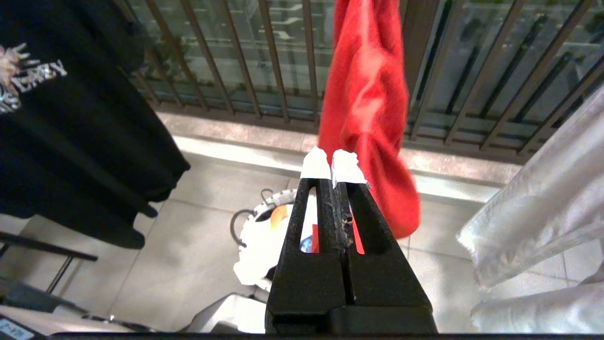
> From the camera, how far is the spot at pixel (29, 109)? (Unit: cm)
59.7 centimeters from the camera.
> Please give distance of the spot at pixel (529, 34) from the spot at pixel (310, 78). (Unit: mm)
Roughly 631 millimeters.
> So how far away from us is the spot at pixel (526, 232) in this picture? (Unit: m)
That's 0.648 meters.
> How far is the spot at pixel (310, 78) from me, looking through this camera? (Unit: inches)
It's roughly 42.7 inches from the lens.
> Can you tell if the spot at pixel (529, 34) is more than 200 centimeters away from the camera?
Nope
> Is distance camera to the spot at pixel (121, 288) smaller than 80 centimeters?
Nope
